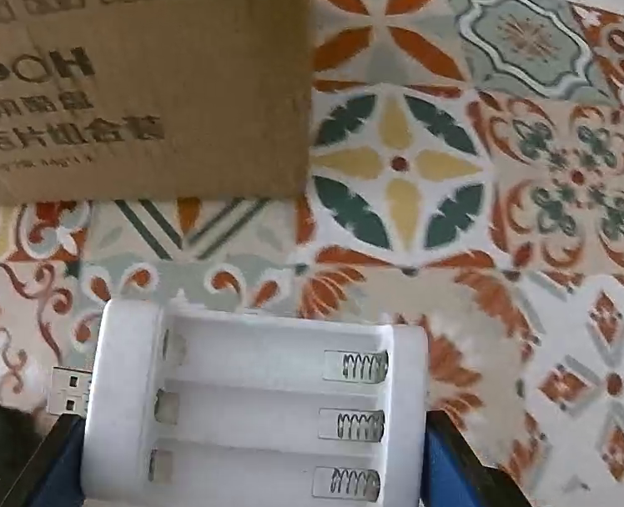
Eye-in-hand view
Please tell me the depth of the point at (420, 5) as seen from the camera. 27.6 centimetres, roughly.
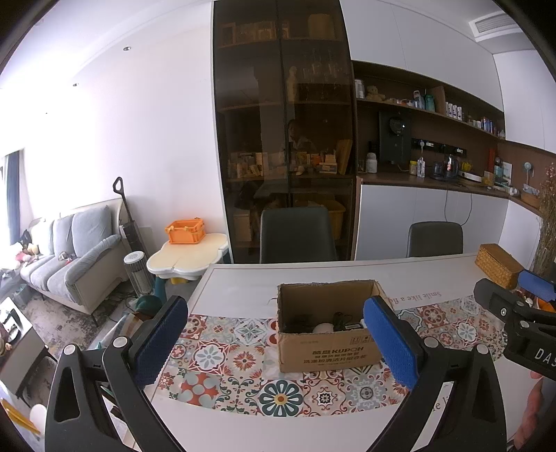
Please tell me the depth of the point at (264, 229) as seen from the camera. 110.5 centimetres, roughly.
